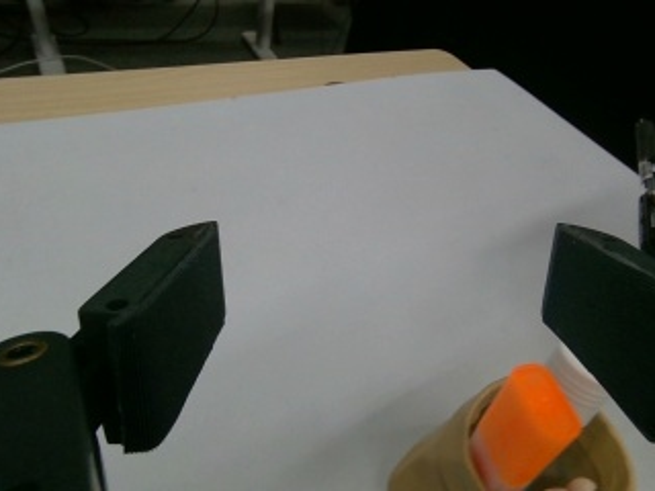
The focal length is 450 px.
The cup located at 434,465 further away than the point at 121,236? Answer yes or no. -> no
